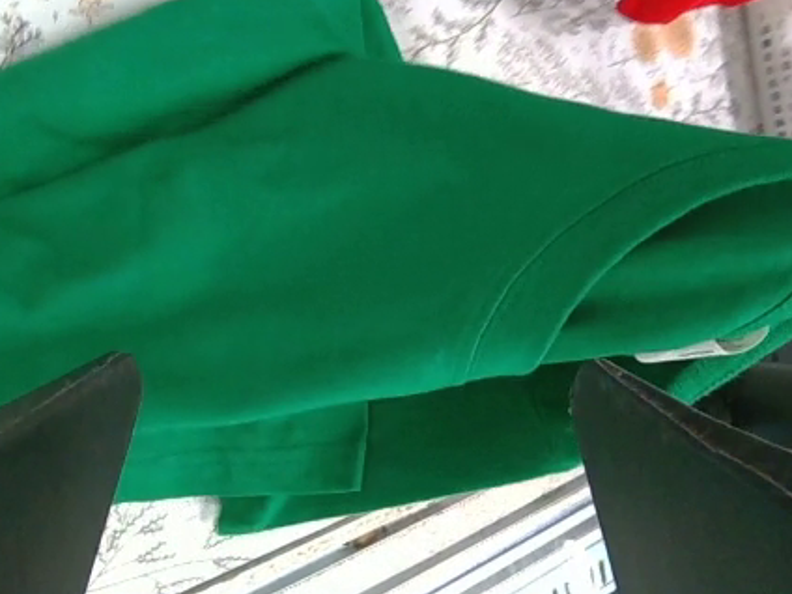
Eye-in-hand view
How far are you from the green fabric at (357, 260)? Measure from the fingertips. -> Right now, the green fabric is 117 mm from the gripper tips.
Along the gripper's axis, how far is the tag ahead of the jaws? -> In the gripper's forward direction, the gap from the tips to the tag measures 40 mm.
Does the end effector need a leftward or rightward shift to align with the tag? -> Measured against the claw, the tag lies right.
